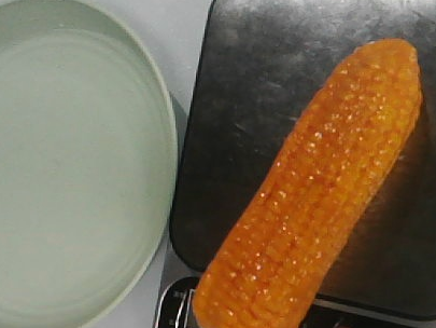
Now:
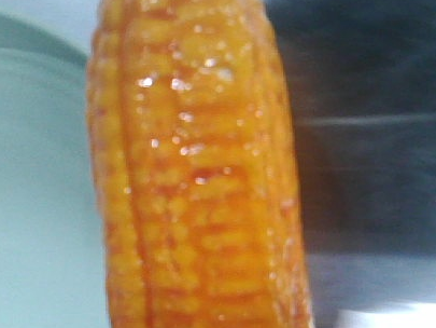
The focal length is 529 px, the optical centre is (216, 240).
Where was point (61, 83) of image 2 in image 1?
[99, 64]
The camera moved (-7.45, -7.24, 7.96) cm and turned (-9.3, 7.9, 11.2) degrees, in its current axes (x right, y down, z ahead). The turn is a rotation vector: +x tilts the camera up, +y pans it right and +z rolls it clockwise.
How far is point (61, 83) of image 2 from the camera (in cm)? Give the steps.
Match in image 1: (99, 64)
Lens distortion: small
Without the rotation = (99, 64) rotated by (9.3, -7.9, -11.2) degrees = (-37, -11)
Disparity in x = -37 - 61 = -98 px
Pixels from centre = -37 - 216 = -253 px
Depth = (focal length * move right - pixels from centre * move ahead) / disparity = (529 * (-7.45) - (-253) * 7.96) / (-98) = (-3941.05 - (-2013.88)) / (-98) = -1927.17 / (-98) = 19.7 cm
